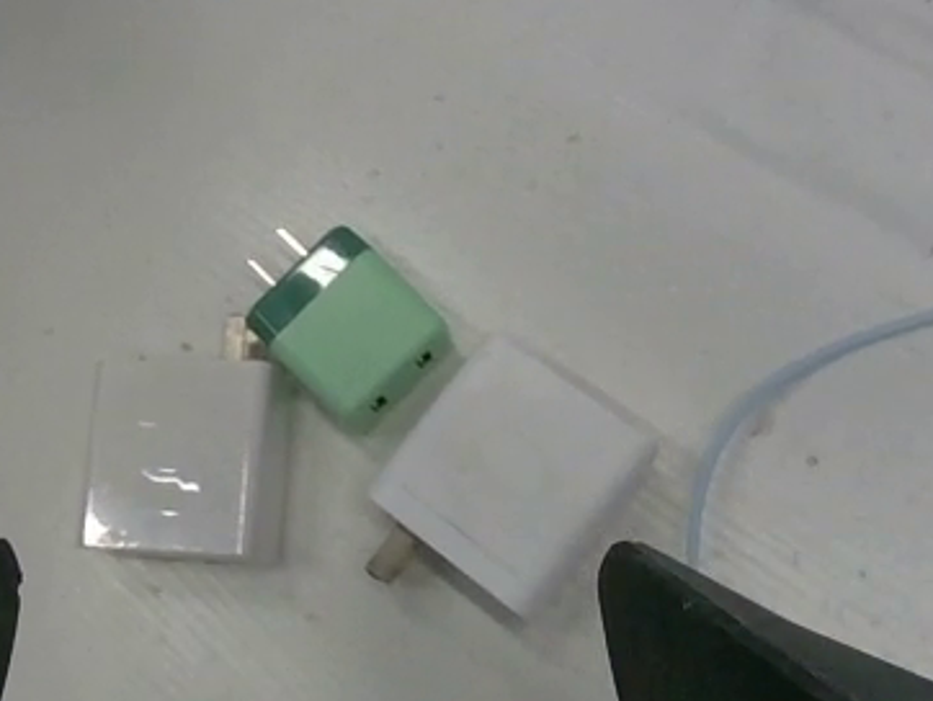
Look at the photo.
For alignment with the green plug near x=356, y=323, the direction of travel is right.
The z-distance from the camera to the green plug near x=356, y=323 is two hundred eighty millimetres.
